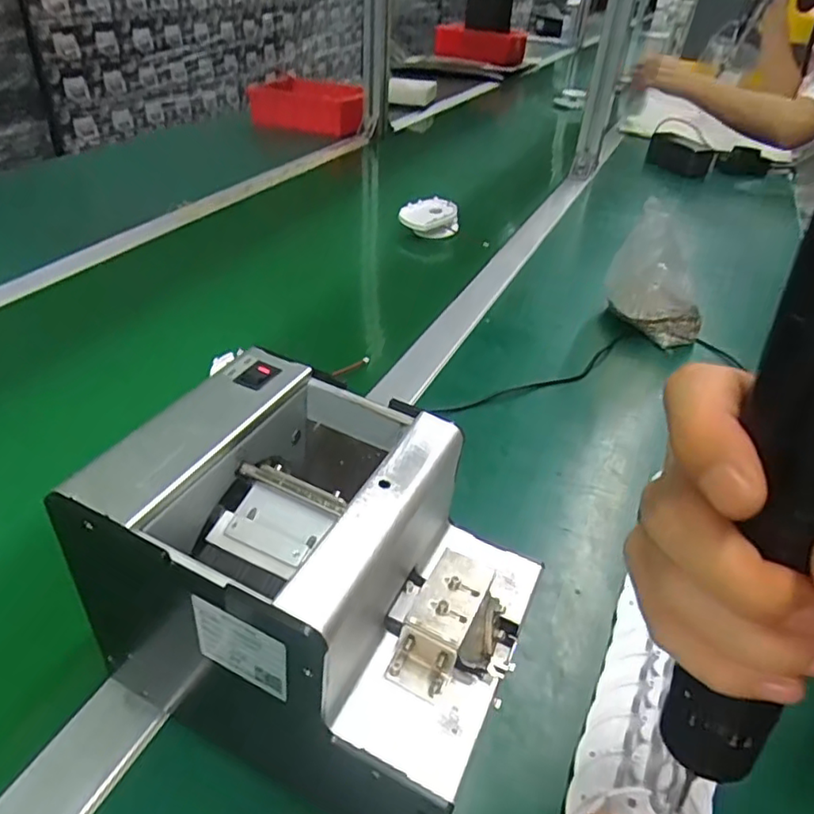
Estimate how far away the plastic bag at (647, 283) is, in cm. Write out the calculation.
Edges: (646, 199), (672, 348)
Actual size ~ 15.8 cm
Size in pixels = sqrt((672 - 646)**2 + (348 - 199)**2) = 151 px
Focal length ~ 610 px
Depth = focal length * actual size / size in pixels = 610 * 15.8 / 151 = 63.8 cm
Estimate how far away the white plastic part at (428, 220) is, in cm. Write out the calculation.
Edges: (398, 217), (458, 217)
Actual size ~ 8.8 cm
Size in pixels = 458 - 398 = 60 px
Depth = focal length * actual size / size in pixels = 610 * 8.8 / 60 = 89.5 cm
